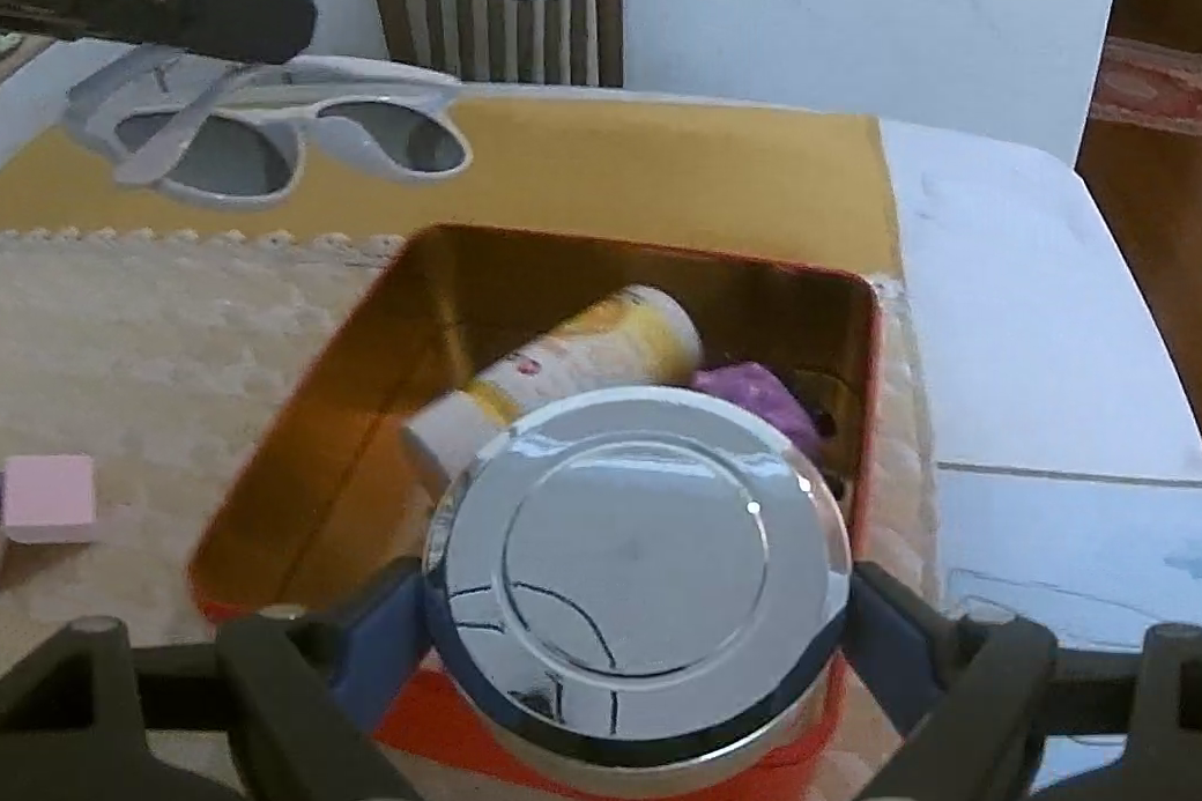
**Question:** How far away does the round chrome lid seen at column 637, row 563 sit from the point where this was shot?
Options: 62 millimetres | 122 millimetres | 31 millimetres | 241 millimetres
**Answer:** 122 millimetres

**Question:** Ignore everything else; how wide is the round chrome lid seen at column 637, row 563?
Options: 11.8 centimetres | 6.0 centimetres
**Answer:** 6.0 centimetres

